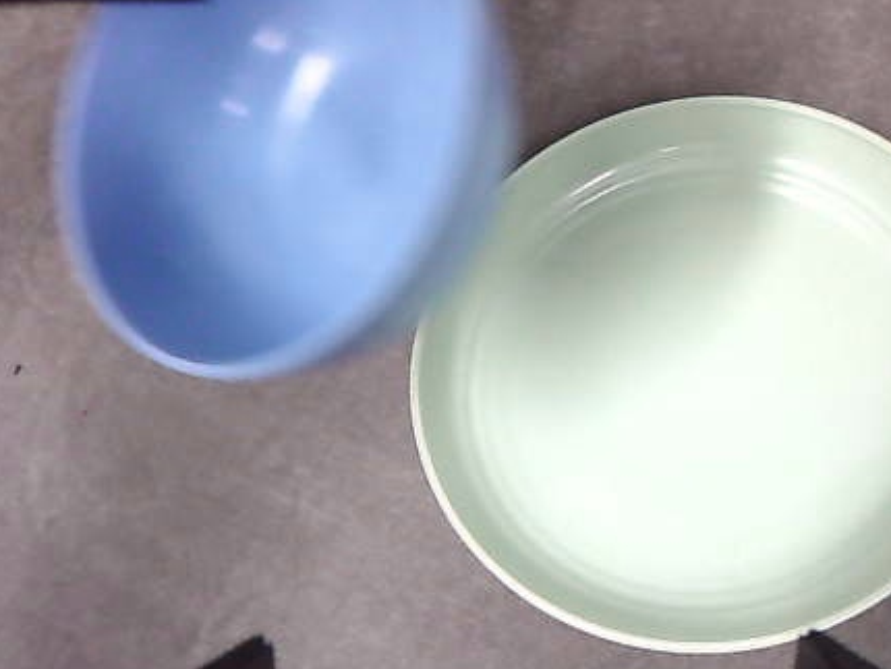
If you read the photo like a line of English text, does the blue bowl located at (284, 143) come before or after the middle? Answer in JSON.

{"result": "before"}

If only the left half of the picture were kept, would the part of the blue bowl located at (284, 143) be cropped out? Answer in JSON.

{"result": "no"}

